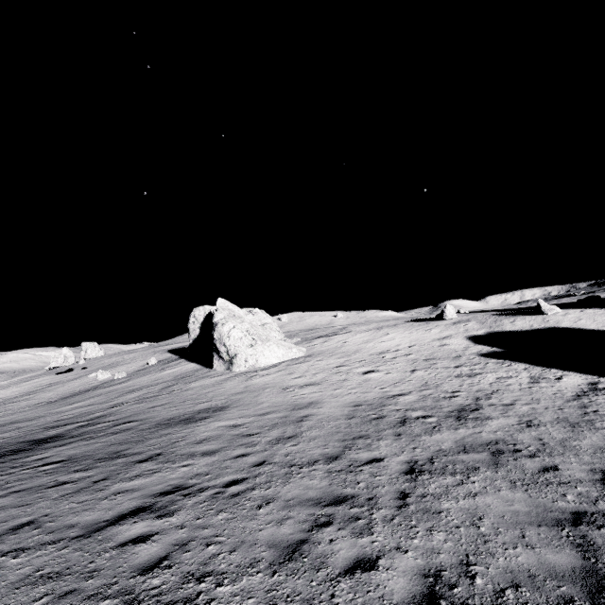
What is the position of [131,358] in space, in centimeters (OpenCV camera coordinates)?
(-3310, 1091, 5869)

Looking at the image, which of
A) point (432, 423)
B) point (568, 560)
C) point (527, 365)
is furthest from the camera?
point (527, 365)

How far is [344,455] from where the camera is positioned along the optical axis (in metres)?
9.00

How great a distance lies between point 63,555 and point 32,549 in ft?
2.72

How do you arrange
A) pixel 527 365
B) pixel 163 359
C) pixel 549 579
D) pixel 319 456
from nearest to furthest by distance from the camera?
pixel 549 579 → pixel 319 456 → pixel 527 365 → pixel 163 359

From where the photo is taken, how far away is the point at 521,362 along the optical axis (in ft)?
67.2

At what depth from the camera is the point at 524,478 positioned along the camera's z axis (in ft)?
22.6

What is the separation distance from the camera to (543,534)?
16.3ft

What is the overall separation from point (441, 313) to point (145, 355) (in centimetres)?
5296

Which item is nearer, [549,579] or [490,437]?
[549,579]

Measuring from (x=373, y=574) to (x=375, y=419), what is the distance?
8188 millimetres

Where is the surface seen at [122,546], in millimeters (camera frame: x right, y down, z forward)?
(-3237, 4392, 5438)

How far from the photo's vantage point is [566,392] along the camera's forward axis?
14234mm

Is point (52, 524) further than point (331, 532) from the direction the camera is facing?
Yes

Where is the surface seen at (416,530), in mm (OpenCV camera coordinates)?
(1986, 3980, 5273)

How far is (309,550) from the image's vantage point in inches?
194

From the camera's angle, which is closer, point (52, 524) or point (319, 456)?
point (52, 524)

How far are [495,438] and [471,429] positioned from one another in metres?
0.90

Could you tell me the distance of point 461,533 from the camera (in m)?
5.11

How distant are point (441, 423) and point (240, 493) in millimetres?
7746

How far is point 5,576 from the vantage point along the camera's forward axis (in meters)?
4.93

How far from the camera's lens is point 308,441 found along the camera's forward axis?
33.9 feet

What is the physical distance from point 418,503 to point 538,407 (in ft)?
31.7
